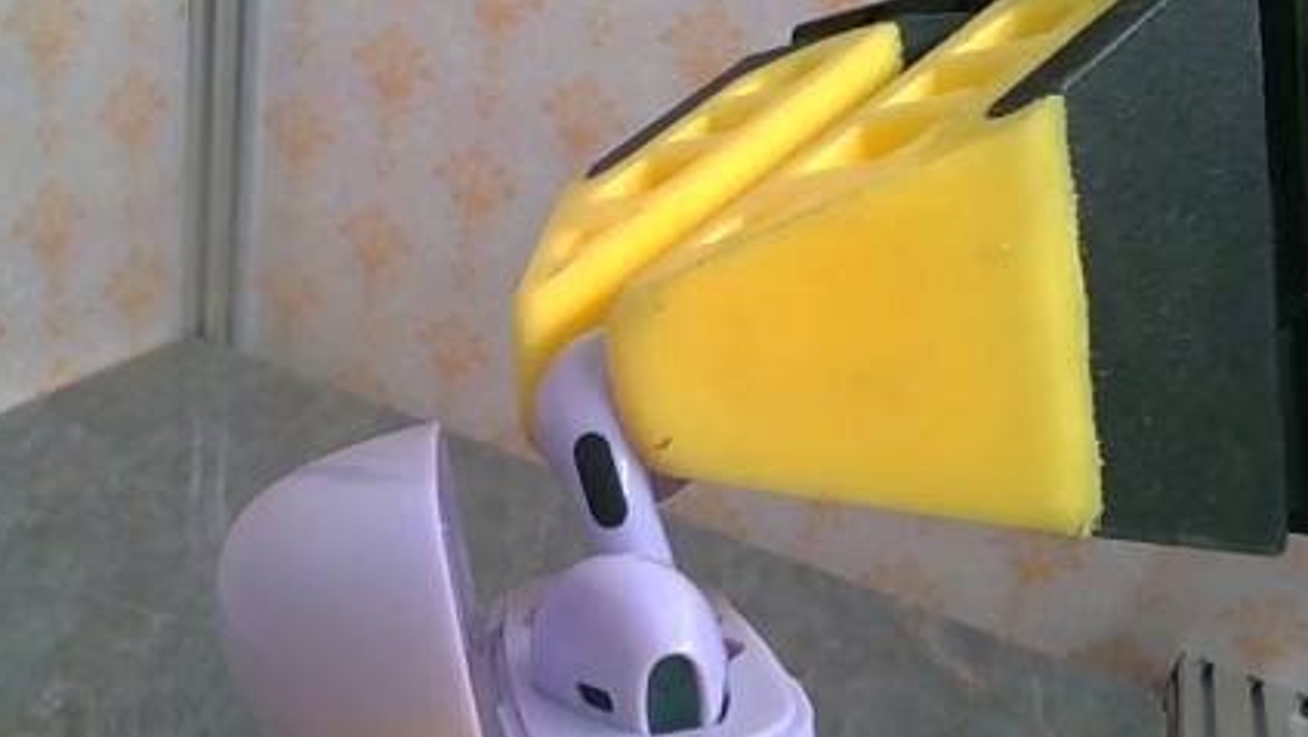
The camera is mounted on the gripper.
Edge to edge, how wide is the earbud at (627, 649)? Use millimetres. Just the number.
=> 14
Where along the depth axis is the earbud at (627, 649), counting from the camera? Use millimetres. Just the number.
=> 83
